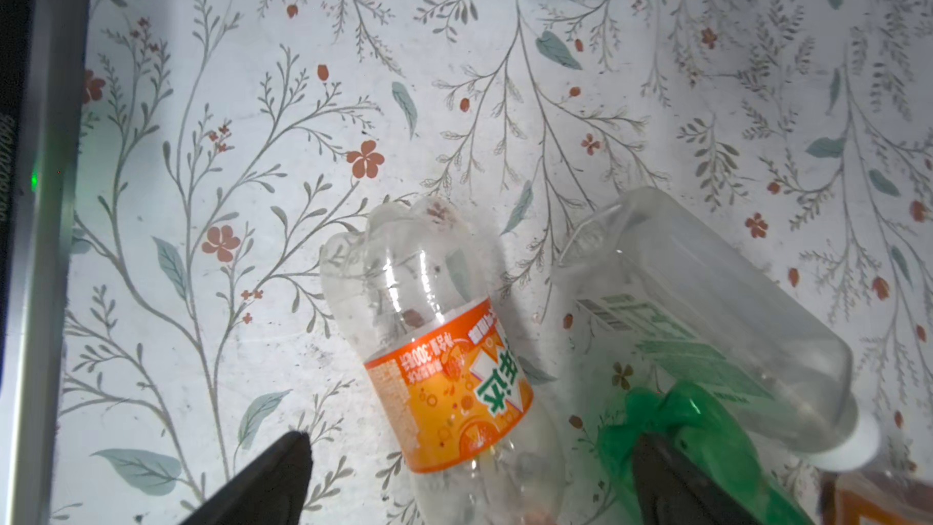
Which way, left or right, should a helper shove the green bottle at (687, 422), as seen by the camera, so the gap between it and the gripper grows?
Answer: right
Suppose the green bottle at (687, 422) is moved to where the orange-labelled bottle at (447, 381) now sits. Which way does it go in the image, right or left?
Answer: left
